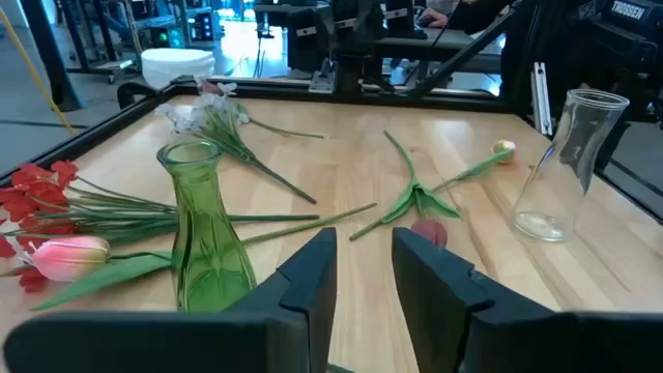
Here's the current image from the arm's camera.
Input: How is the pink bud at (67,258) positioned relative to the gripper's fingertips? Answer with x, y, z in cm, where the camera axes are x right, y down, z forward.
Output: (-20.7, 3.1, 13.6)
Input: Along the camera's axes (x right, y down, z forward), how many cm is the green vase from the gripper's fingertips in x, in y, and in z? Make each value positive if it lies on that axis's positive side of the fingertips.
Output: (-9.3, 3.5, 11.9)
